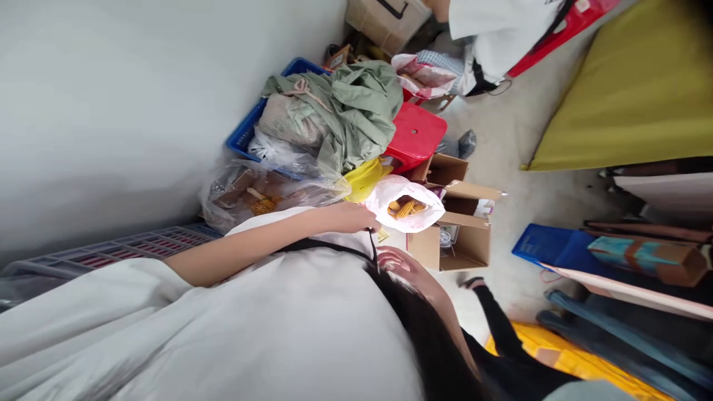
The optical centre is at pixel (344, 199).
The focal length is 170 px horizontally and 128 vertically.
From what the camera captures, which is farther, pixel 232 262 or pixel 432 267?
pixel 432 267

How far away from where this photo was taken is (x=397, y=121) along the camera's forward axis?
31.67 inches

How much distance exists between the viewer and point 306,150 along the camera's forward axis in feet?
2.88

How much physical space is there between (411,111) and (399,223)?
70.6 cm

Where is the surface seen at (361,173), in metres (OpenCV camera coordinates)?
(0.083, -0.173, 0.865)

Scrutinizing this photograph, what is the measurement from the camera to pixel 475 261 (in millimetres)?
1145

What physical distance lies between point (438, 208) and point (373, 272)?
0.82m

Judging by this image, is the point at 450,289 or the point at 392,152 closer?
the point at 392,152

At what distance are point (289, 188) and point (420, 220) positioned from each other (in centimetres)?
72.0

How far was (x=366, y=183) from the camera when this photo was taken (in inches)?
35.48

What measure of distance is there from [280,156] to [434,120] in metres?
0.78

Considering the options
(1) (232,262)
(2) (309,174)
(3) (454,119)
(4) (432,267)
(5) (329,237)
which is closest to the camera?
(1) (232,262)

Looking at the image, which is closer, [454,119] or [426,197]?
[426,197]

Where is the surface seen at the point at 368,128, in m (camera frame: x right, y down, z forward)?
(0.088, -0.349, 0.643)

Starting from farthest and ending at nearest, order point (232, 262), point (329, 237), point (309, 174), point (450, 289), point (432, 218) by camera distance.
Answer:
1. point (450, 289)
2. point (432, 218)
3. point (309, 174)
4. point (329, 237)
5. point (232, 262)

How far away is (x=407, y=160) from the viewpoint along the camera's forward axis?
0.92 meters

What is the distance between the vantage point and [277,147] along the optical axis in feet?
2.63

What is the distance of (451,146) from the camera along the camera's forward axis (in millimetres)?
1256

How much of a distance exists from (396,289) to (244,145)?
1027mm

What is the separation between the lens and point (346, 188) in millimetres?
855

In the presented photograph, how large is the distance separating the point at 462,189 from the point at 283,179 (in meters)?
1.11

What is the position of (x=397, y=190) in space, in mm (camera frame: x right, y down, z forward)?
(223, -53, 741)

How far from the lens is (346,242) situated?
1.035 feet
